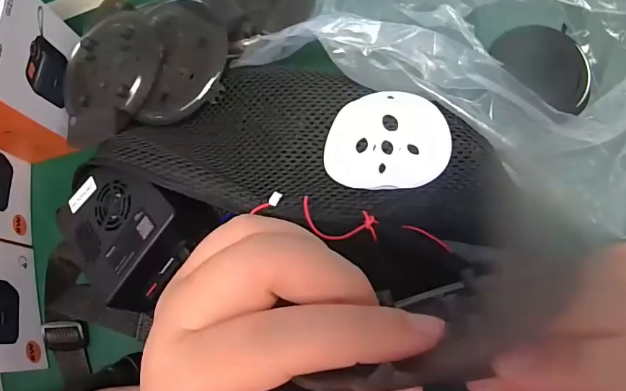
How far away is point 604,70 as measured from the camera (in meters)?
0.251

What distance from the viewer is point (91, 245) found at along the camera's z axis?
23.2 centimetres

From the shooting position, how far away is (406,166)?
0.218m

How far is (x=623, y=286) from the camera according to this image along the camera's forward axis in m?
0.101

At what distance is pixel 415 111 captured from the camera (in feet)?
0.736

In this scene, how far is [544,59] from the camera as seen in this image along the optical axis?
0.234m

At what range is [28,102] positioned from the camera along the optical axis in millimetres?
247

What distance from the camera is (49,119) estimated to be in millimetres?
269

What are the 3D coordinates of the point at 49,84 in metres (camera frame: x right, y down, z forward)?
(-0.194, -0.070, 0.274)

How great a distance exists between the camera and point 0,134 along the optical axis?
0.829 ft
